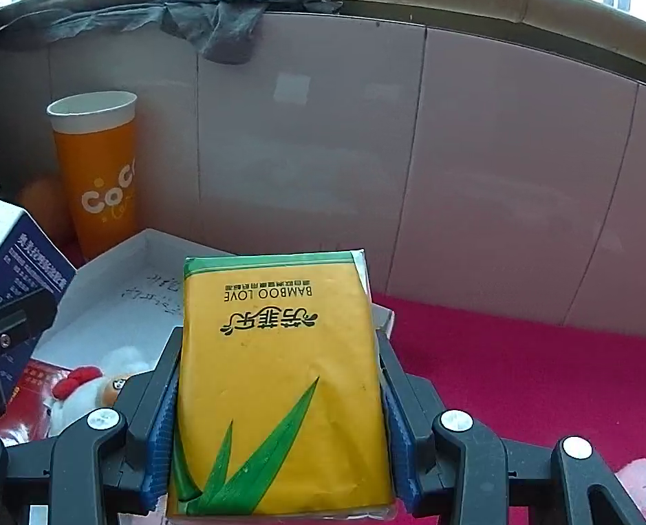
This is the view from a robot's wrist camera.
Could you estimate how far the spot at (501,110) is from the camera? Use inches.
12.2 in.
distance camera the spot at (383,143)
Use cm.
34.7 cm.
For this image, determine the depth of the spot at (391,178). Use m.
0.360 m.
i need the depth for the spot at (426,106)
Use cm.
32.4 cm.
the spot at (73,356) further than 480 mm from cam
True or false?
False.
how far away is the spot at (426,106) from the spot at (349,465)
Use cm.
30.6 cm.
